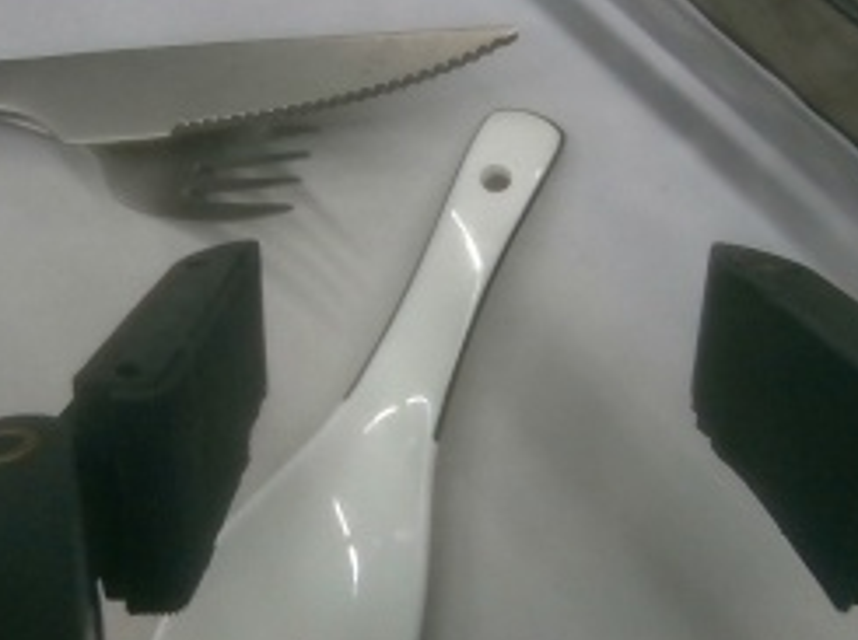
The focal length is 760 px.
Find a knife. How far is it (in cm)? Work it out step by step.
Position in the image: (131, 92)
Endpoints: (90, 55), (96, 145)
Size in pixels = sqrt((96 - 90)^2 + (145 - 55)^2) = 90 px
Physical size: about 2.0 cm
Distance = focal length * physical size / size in pixels = 760 * 2.0 / 90 = 16.9 cm
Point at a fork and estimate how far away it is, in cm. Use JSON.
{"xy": [173, 176], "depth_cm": 16.8}
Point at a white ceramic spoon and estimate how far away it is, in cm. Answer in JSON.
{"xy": [313, 582], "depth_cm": 13.2}
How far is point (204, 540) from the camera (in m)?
0.078
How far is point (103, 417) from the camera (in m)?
0.067
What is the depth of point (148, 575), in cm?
7.1
